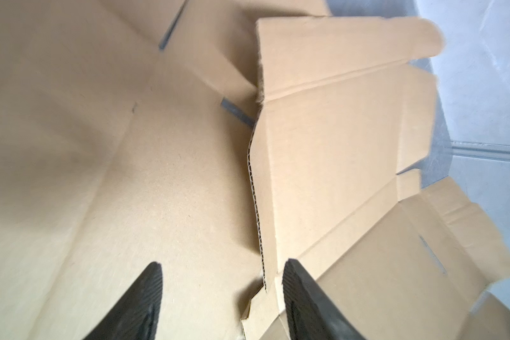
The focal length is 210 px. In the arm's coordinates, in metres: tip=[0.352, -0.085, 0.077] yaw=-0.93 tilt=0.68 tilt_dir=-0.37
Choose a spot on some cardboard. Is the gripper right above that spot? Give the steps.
Cardboard: pixel (403, 252)
Spot straight below the gripper: (166, 221)
Error right in the image: about 0.350 m
Error up in the image: about -0.121 m
Image right, in the arm's axes = (cos(yaw), sin(yaw)) = (cos(-0.93), sin(-0.93)) = (0.598, -0.802)
Image up, in the arm's axes = (-sin(yaw), cos(yaw)) = (0.802, 0.598)
Move = error right * image right + error up * image up = 0.350 * (0.598, -0.802) + (-0.121) * (0.802, 0.598) = (0.112, -0.353) m
Target = tip + move = (0.352, -0.085) + (0.112, -0.353) = (0.464, -0.438) m
Length of the move = sqrt(0.112^2 + (-0.353)^2) = 0.370 m
Lined up (within 0.02 m)? 0.370 >= 0.02, so no
